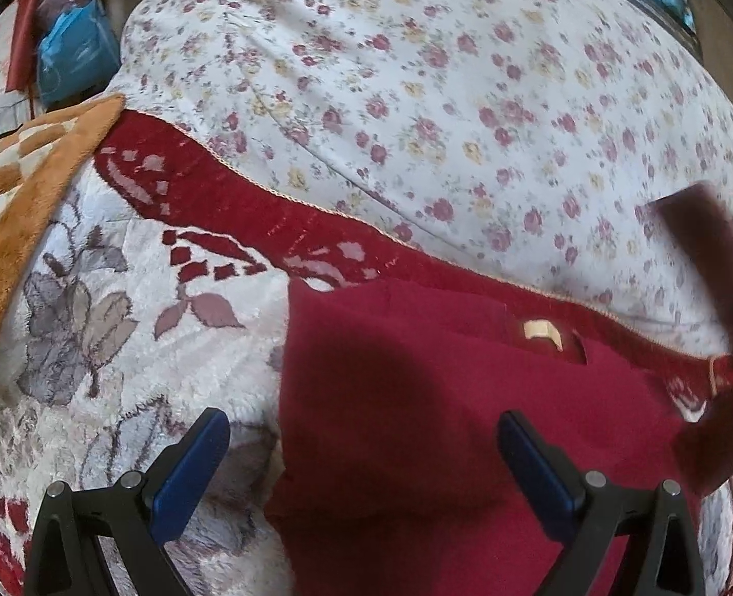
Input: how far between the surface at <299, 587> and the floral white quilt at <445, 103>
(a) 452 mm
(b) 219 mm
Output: a
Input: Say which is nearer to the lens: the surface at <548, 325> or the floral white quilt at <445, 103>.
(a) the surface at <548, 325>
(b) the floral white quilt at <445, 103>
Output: a
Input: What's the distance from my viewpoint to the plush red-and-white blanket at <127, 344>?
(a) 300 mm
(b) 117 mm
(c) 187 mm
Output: c
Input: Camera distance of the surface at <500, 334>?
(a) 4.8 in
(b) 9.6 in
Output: b
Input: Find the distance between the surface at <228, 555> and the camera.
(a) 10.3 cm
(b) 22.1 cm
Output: a
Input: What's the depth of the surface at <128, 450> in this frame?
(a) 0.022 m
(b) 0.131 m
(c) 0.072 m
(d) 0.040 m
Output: b
